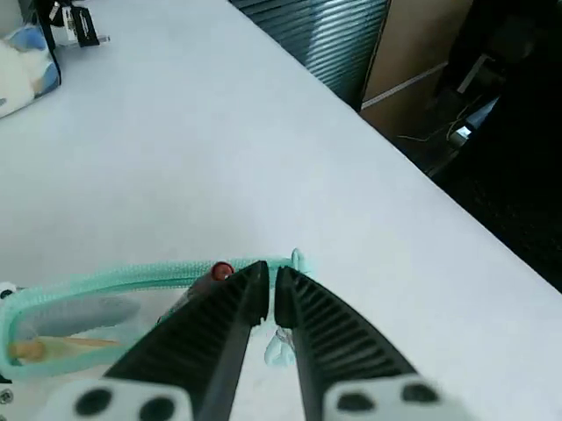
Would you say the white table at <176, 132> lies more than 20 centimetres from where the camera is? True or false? True.
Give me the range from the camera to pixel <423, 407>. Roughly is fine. 7 centimetres.
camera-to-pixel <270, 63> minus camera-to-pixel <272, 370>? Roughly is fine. 19 centimetres.
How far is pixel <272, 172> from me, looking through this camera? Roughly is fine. 44 centimetres.
